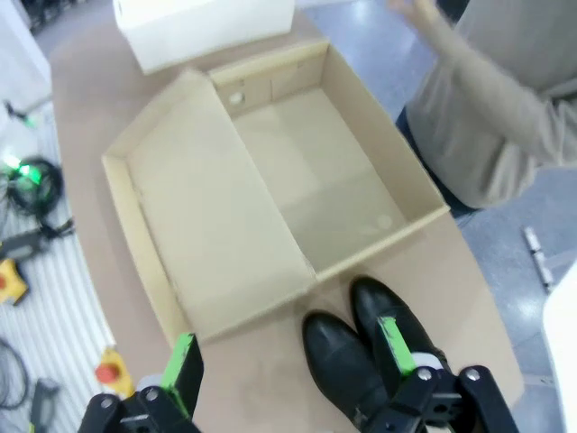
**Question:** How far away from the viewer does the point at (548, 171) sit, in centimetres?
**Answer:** 164.5 centimetres.

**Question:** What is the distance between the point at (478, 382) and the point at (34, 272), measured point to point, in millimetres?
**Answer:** 813 millimetres.

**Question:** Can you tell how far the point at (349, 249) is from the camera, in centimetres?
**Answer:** 50.5 centimetres.

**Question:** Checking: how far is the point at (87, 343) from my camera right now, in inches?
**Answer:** 21.6 inches.

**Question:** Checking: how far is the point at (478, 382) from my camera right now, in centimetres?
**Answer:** 8.2 centimetres.

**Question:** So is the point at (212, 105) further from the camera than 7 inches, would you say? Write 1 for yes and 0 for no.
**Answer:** 1

